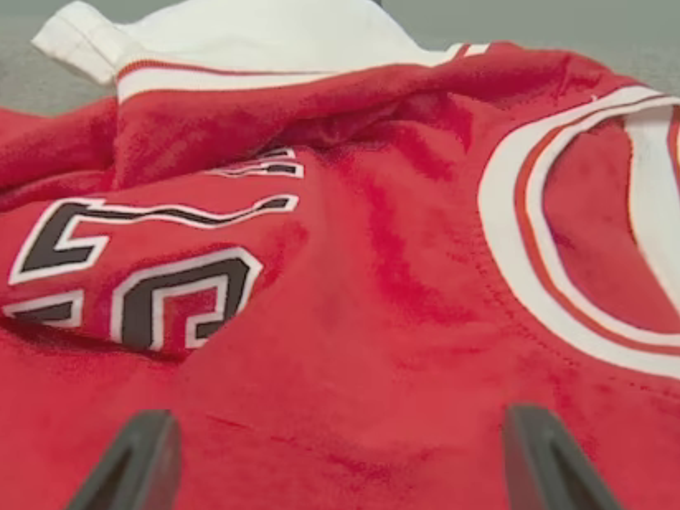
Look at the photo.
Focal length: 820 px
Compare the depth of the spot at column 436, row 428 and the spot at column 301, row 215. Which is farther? The spot at column 301, row 215 lies farther out.
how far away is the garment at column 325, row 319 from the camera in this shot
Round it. Somewhere near 19 cm.
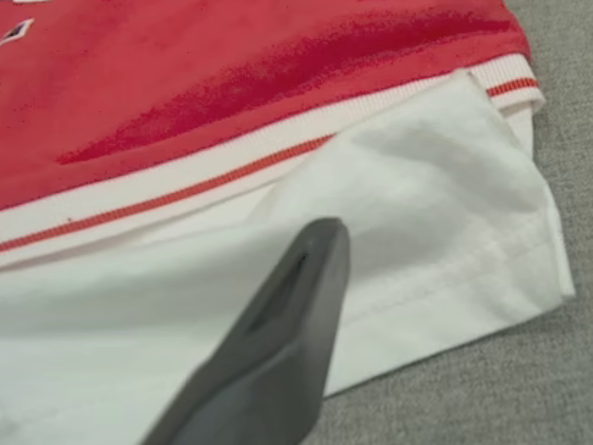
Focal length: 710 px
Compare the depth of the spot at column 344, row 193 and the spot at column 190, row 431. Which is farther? The spot at column 344, row 193 lies farther out.
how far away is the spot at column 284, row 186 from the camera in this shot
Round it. Somewhere near 16 cm.
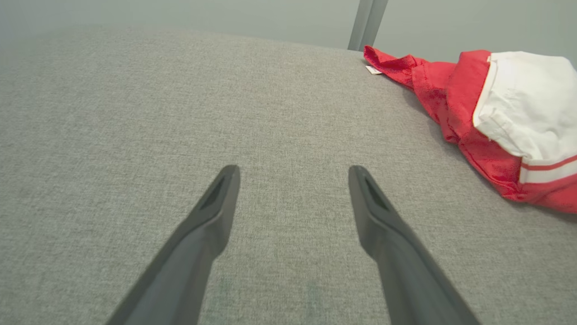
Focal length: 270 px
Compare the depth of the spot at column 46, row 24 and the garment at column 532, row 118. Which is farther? The spot at column 46, row 24 lies farther out.
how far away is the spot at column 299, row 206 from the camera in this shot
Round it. Somewhere near 18 cm.
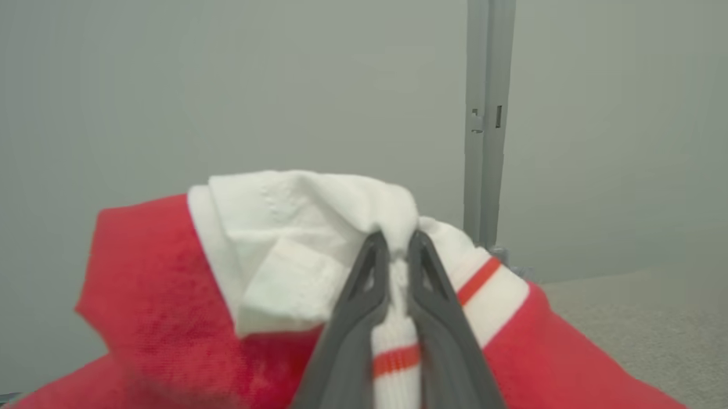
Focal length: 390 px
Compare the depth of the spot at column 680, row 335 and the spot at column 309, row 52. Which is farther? The spot at column 309, row 52 lies farther out.
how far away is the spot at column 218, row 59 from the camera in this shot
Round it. Somewhere near 46 cm.
